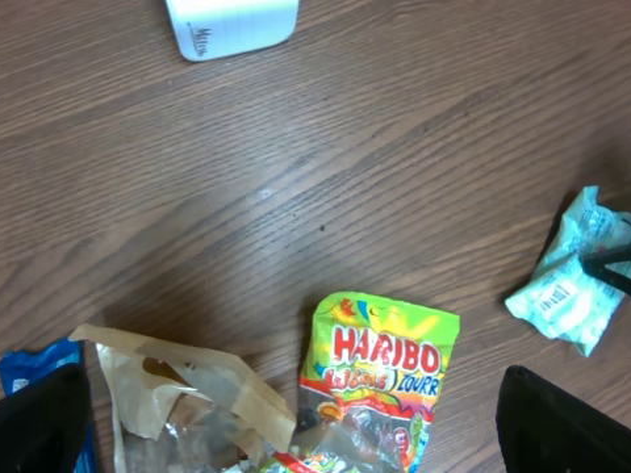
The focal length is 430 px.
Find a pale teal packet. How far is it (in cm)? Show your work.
Location: (567, 302)
Opposite edges: (543, 334), (624, 213)
Size in pixels = sqrt((624 - 543)^2 + (334 - 213)^2) = 146 px
Physical size ≈ 12.0 cm
Distance from the camera = focal length * physical size / size in pixels = 430 * 12.0 / 146 = 35.3 cm
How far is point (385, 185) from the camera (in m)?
0.355
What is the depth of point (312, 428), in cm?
31.9
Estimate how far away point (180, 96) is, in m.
0.336
